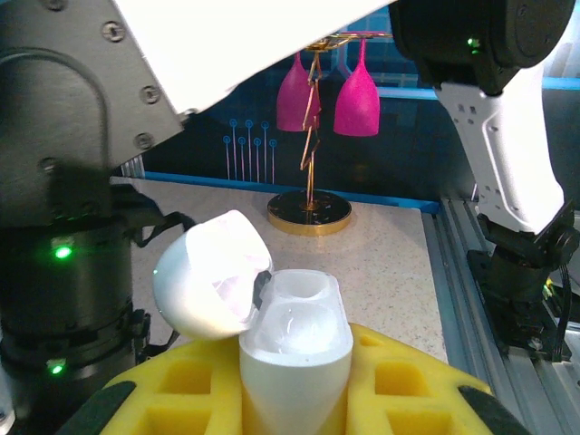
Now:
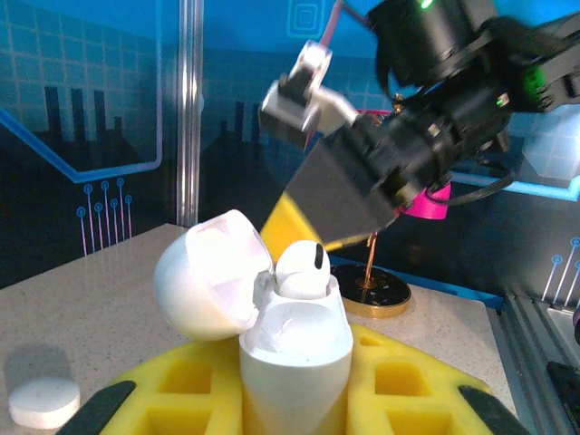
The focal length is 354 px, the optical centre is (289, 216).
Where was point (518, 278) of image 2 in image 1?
[453, 183]
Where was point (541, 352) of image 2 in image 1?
[464, 243]
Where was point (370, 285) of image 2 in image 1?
[313, 207]
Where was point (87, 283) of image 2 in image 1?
hidden
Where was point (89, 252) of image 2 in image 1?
hidden
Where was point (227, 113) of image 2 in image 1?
hidden
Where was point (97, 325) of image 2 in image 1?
hidden
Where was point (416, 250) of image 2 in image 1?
[357, 169]
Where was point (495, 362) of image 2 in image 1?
[423, 257]
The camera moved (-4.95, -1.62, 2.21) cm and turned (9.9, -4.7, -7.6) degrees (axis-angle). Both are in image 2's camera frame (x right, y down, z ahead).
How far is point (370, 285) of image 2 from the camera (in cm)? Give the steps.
In image 1: (313, 207)
Lens distortion: small
Corrected for the turn = (313, 207) rotated by (-9.9, 4.7, 7.6) degrees = (340, 274)
Parallax in x = 340 - 370 = -30 px
Pixels from centre = 340 - 289 = 51 px
Depth = (focal length * move right - pixels from centre * move ahead) / parallax = (354 * (-4.95) - 51 * 2.21) / (-30) = (-1752.3 - 112.71) / (-30) = -1865.01 / (-30) = 62.2 cm
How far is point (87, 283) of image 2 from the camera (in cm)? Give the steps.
In image 1: hidden, so can't triangulate
Depth ~ 56.4 cm
